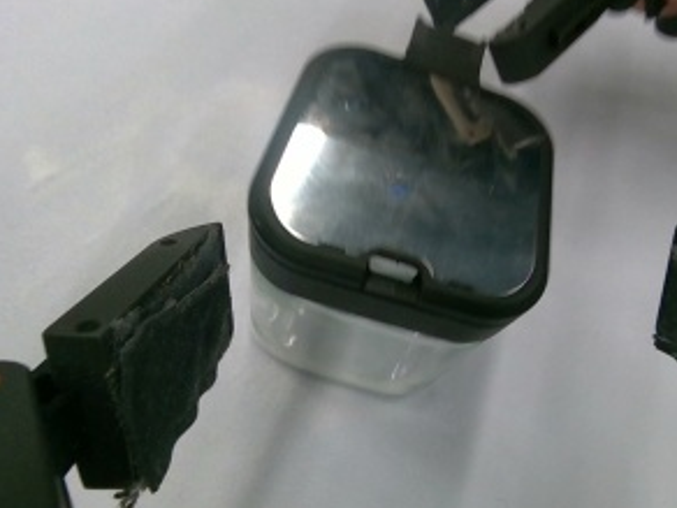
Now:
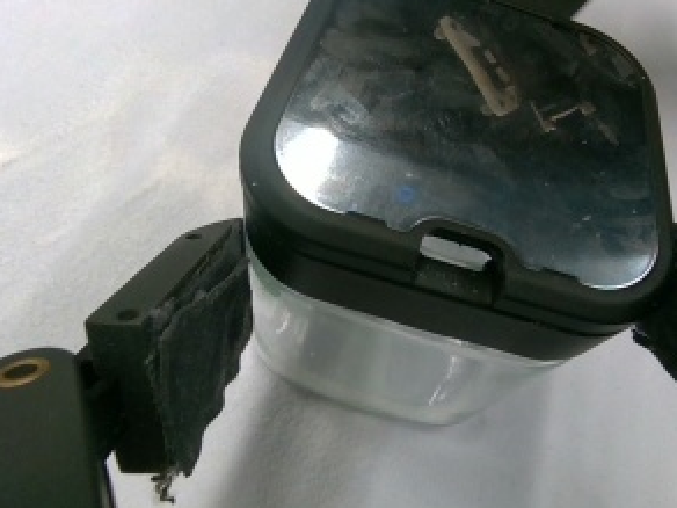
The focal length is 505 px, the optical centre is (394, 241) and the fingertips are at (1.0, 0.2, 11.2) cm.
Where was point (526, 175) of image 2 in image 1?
[445, 215]
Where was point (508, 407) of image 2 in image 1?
[454, 383]
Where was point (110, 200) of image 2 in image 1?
[133, 210]
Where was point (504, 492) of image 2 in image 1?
[446, 450]
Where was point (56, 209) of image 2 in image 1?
[90, 217]
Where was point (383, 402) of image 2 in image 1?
[352, 376]
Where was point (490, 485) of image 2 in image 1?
[435, 444]
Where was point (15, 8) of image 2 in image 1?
[50, 41]
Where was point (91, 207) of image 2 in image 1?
[118, 216]
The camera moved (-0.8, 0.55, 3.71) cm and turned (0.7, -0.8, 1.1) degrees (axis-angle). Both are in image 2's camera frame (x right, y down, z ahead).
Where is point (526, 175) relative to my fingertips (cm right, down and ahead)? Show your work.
Same point in image 1: (445, 215)
Lens distortion: small
With the camera's turn undone = (445, 215) rotated by (-0.7, 0.8, -1.1) degrees = (452, 220)
Parallax in x = 452 - 526 = -74 px
Pixels from centre = 452 - 394 = 58 px
Depth = (focal length * move right - pixels from centre * move ahead) / parallax = (505 * (-0.8) - 58 * 3.71) / (-74) = (-404 - 215.18) / (-74) = -619.18 / (-74) = 8.4 cm
Right of the camera = (x - centre x) * depth / focal length = (526 - 394) * 8.4 / 505 = 2.2 cm
Down from the camera = (y - centre y) * depth / focal length = (175 - 241) * 8.4 / 505 = -1.1 cm
From the fingertips = (right, down, depth) - fingertips = (2.2, -1.1, 8.4) - (1.0, 0.2, 11.2) = (1.2, -1.3, -2.8) cm
If I closed now, would that point be between the fingertips? no
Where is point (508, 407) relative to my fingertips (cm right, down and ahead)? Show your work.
Same point in image 1: (454, 383)
Lens distortion: small
With the camera's turn undone = (454, 383) rotated by (-0.7, 0.8, -1.1) degrees = (464, 389)
Parallax in x = 464 - 508 = -44 px
Pixels from centre = 464 - 394 = 70 px
Depth = (focal length * move right - pixels from centre * move ahead) / parallax = (505 * (-0.8) - 70 * 3.71) / (-44) = (-404 - 259.7) / (-44) = -663.7 / (-44) = 15.1 cm
Right of the camera = (x - centre x) * depth / focal length = (508 - 394) * 15.1 / 505 = 3.4 cm
Down from the camera = (y - centre y) * depth / focal length = (407 - 241) * 15.1 / 505 = 5.0 cm
From the fingertips = (right, down, depth) - fingertips = (3.4, 5.0, 15.1) - (1.0, 0.2, 11.2) = (2.4, 4.8, 3.9) cm
If I closed now, would that point be between the fingertips? no
